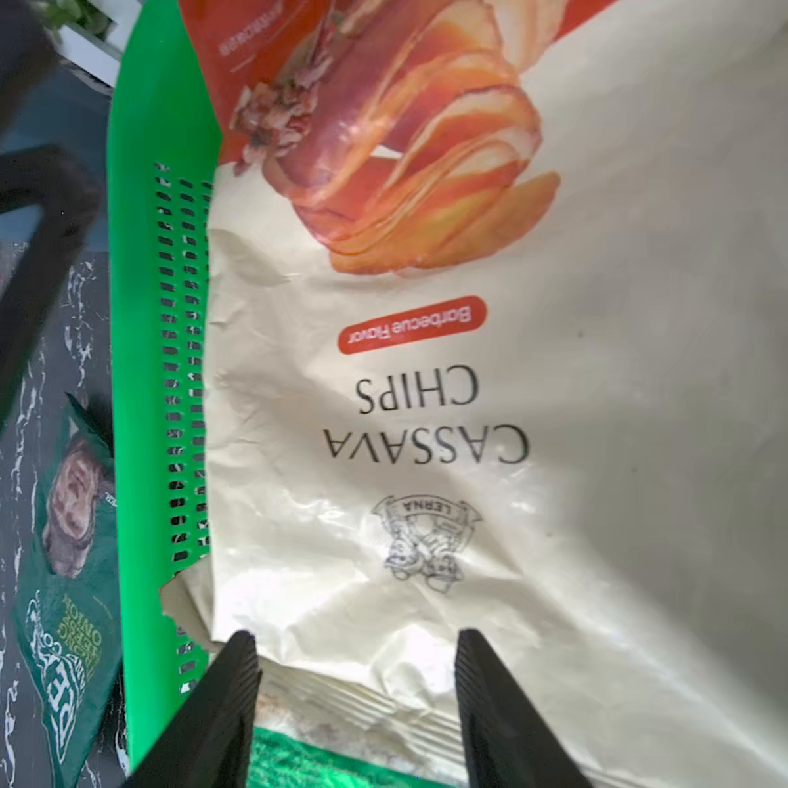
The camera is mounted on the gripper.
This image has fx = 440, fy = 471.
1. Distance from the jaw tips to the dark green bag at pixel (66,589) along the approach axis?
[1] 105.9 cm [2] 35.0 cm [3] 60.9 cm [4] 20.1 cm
[4] 20.1 cm
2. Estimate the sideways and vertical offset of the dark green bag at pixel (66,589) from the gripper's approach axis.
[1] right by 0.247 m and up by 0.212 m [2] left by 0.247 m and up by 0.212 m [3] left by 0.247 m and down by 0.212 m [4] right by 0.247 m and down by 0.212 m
[3] left by 0.247 m and down by 0.212 m
